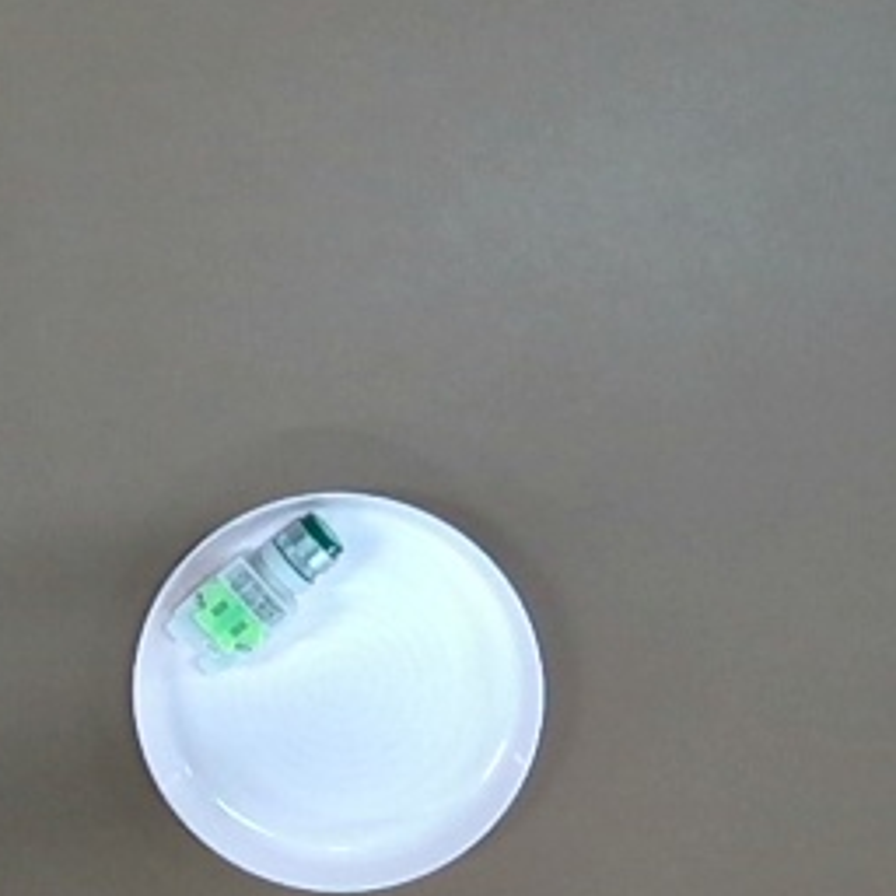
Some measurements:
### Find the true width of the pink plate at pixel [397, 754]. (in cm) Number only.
18.6

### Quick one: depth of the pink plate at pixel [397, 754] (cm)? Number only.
62.8

